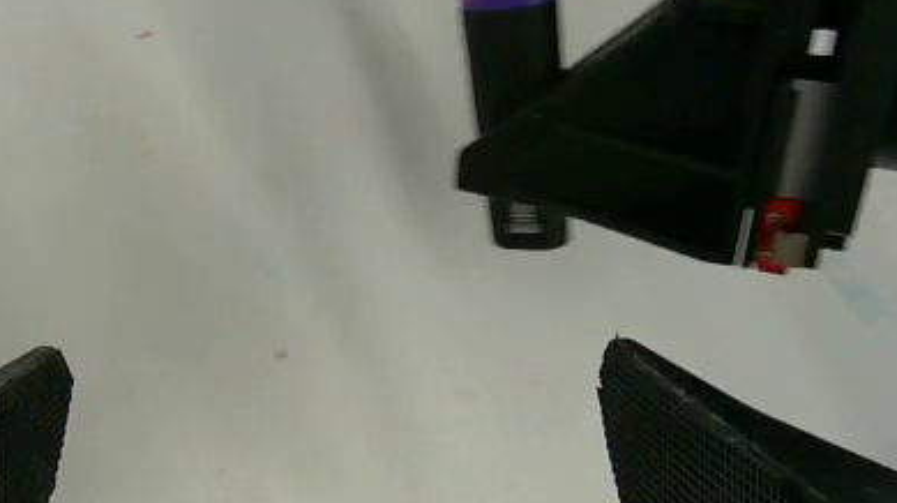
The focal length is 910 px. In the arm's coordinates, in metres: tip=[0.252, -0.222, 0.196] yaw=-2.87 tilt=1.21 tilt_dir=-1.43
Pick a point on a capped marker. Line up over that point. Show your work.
Capped marker: pixel (510, 86)
Going straight down, the gripper lands at: (154, 455)
Error right in the image ~ 0.072 m
Error up in the image ~ 0.092 m
Image right, in the arm's axes = (cos(yaw), sin(yaw)) = (cos(-2.87), sin(-2.87)) = (-0.963, -0.268)
Image up, in the arm's axes = (-sin(yaw), cos(yaw)) = (0.268, -0.963)
Move = error right * image right + error up * image up = 0.072 * (-0.963, -0.268) + 0.092 * (0.268, -0.963) = (-0.045, -0.108) m
New position = tip + move = (0.252, -0.222) + (-0.045, -0.108) = (0.207, -0.330) m
Distance to move = sqrt((-0.045)**2 + (-0.108)**2) = 0.117 m
Lined up to begin with (within 0.02 m)? 0.117 >= 0.02, so no
